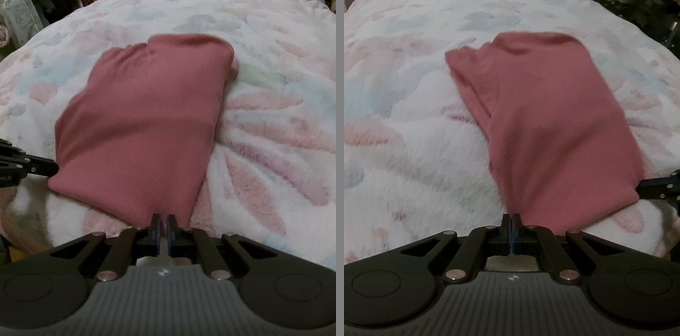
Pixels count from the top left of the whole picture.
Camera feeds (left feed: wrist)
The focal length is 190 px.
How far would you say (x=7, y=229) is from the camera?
16.3 cm

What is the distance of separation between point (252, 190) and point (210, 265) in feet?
0.355

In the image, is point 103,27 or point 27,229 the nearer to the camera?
point 27,229

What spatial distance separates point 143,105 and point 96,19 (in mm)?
675

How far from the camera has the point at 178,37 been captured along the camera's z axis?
22.7cm

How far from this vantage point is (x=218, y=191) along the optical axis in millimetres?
155

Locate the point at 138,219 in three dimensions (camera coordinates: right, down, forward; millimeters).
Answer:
(-23, 38, 143)

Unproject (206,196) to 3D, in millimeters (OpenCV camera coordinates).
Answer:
(31, 23, 153)

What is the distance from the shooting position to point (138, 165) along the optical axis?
6.41 inches

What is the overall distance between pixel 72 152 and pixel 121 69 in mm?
121

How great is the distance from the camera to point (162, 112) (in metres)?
0.179

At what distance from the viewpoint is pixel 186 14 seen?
429 mm

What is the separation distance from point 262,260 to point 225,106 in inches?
7.22

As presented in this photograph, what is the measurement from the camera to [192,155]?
0.163 meters

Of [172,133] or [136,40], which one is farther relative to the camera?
[136,40]

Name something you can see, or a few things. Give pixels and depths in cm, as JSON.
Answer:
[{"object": "fluffy white blanket", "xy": [282, 129], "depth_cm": 18.4}]

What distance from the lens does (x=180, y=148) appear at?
0.166m
